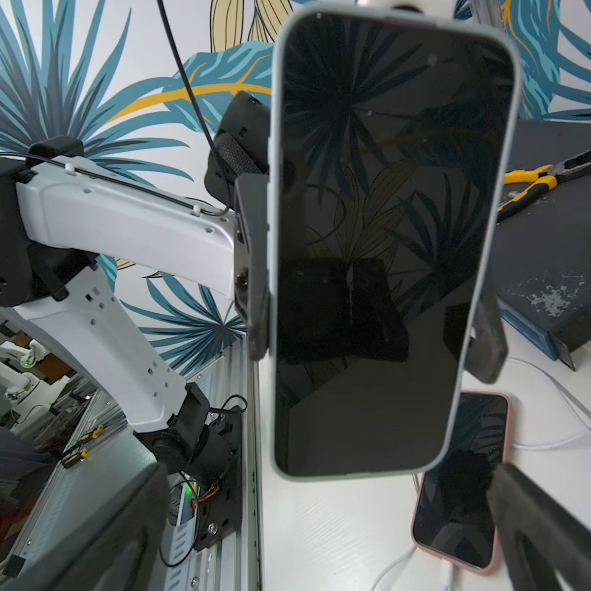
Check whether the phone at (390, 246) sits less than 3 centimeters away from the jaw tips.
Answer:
Nope.
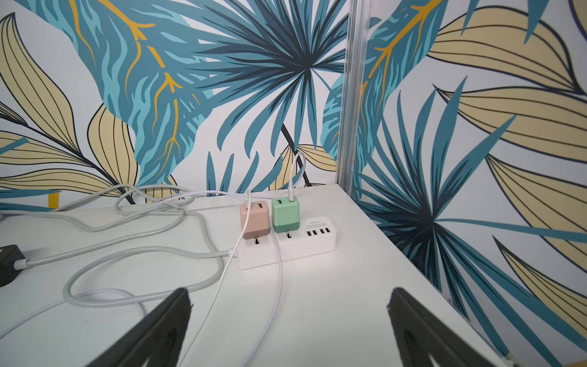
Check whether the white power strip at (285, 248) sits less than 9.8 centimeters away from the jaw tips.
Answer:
Nope.
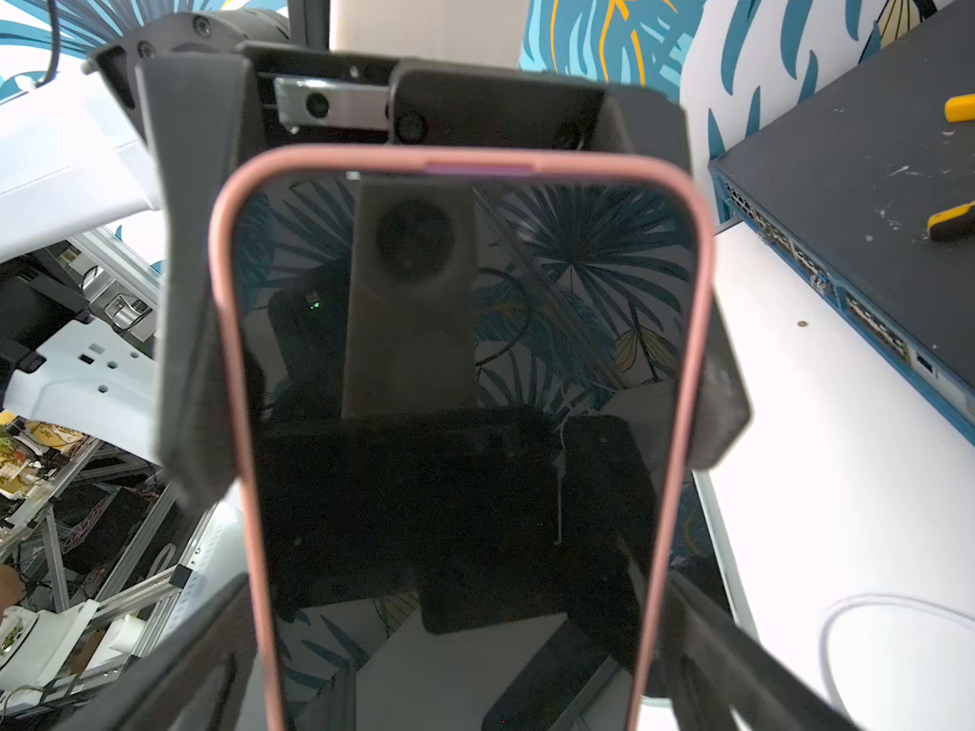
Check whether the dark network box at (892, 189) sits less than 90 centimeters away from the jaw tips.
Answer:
Yep.
